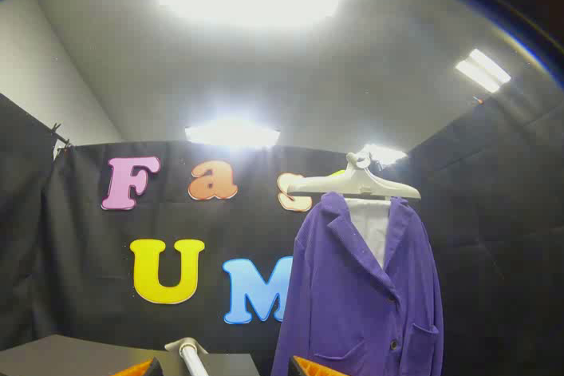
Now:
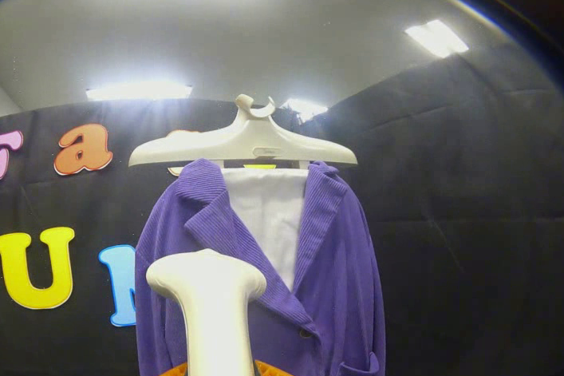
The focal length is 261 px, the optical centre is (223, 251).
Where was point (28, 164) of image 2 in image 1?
[165, 186]
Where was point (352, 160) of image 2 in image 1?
[418, 195]
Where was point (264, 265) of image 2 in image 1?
[368, 254]
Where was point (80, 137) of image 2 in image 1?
[209, 171]
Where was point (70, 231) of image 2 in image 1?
[201, 244]
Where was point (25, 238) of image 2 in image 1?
[160, 244]
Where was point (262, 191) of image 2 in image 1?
[365, 212]
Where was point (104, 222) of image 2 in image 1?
[228, 240]
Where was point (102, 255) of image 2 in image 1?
[225, 265]
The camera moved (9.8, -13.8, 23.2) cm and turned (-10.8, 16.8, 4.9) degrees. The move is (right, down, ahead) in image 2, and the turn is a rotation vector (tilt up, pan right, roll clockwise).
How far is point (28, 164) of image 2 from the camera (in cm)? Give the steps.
Same point in image 1: (165, 186)
Lens distortion: too large to triangulate
Depth by eye ≈ 71.5 cm
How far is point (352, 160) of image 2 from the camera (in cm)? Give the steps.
Same point in image 1: (418, 195)
Lens distortion: too large to triangulate
Depth by eye ≈ 42.6 cm
